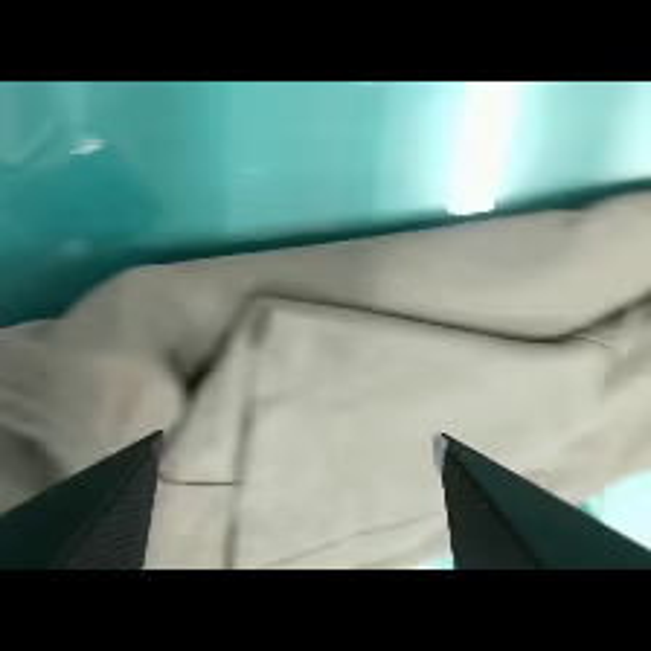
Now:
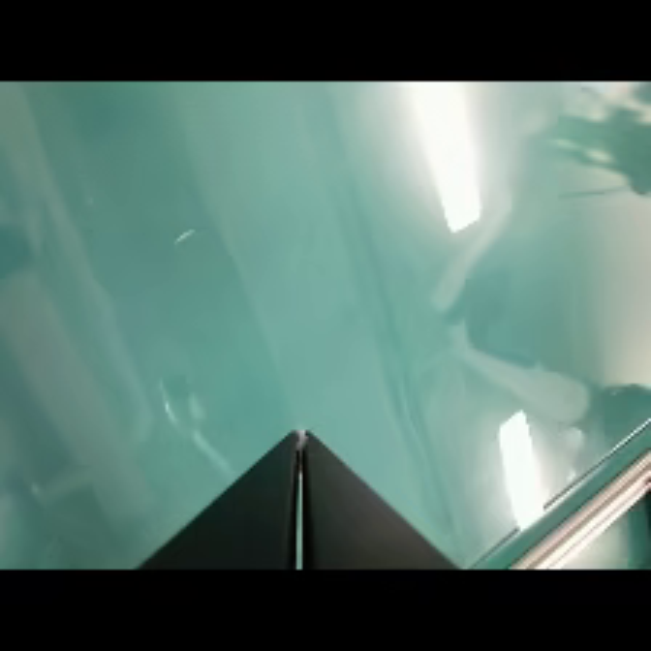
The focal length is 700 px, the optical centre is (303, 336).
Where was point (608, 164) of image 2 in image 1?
out of view
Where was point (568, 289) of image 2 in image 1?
out of view
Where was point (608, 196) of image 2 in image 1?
out of view
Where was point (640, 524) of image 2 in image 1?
out of view
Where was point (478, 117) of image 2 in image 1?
out of view
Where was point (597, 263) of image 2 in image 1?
out of view
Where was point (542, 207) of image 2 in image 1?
out of view
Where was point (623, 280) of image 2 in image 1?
out of view
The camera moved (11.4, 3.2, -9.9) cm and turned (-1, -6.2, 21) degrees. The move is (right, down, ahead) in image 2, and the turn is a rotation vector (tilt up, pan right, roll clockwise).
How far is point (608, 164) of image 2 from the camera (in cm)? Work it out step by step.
Same point in image 1: out of view, so can't triangulate
Estimated depth: about 52.8 cm
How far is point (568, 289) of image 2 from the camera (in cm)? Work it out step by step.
Same point in image 1: out of view, so can't triangulate
Estimated depth: about 54.2 cm
